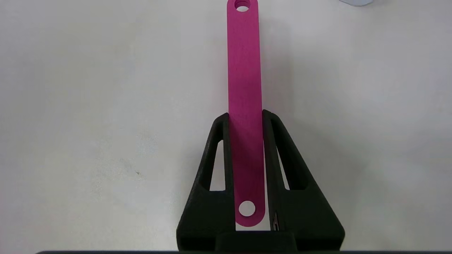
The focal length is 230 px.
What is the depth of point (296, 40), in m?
0.158
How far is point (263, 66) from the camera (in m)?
0.156
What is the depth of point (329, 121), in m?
0.150
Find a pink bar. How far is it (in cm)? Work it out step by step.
Location: (244, 49)
Edges: (229, 113), (261, 112)
Apparent size = sqrt((261 - 229)^2 + (113 - 112)^2) = 32 px
Real size: about 1.8 cm
Depth = focal length * real size / apparent size = 230 * 1.8 / 32 = 12.9 cm
